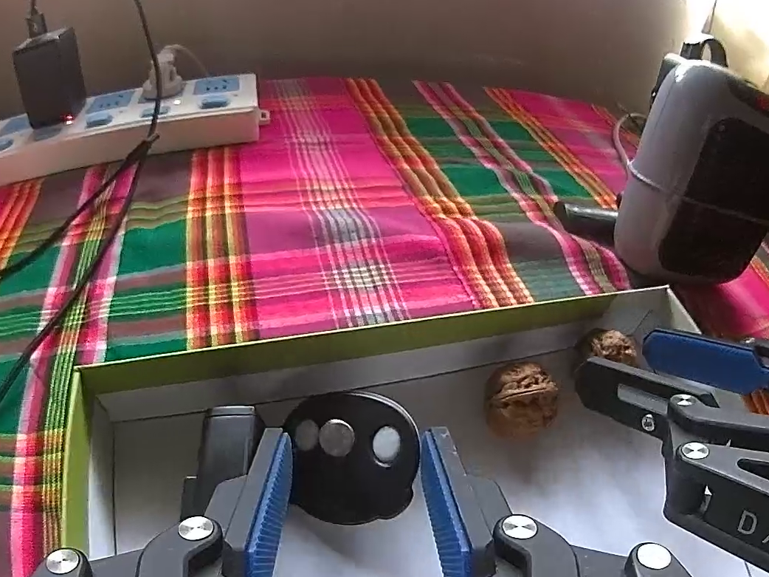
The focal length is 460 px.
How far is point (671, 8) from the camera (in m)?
0.394
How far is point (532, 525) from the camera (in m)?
0.077
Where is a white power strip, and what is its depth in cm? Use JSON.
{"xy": [217, 111], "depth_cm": 26.1}
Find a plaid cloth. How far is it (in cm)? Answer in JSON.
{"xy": [377, 204], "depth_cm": 24.7}
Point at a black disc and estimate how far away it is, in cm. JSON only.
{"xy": [356, 444], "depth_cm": 12.9}
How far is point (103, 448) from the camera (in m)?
0.130
